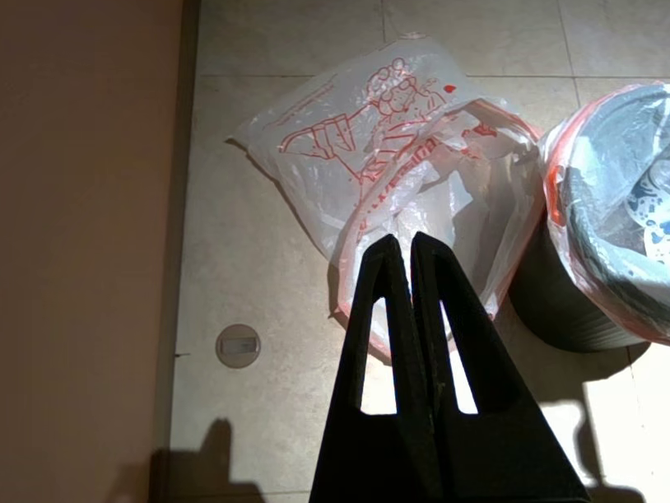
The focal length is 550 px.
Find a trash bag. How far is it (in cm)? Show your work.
Position in the image: (396, 155)
Opposite edges: (317, 245), (527, 124)
Span in pixels = √((527 − 317)² + (245 − 124)²) = 242 px
Real span ≈ 32.7 cm
Depth = focal length × real span ÷ span in pixels = 550 × 32.7 ÷ 242 = 74.3 cm
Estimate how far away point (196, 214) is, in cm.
82.0
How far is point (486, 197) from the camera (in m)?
0.769
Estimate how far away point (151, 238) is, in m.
0.666
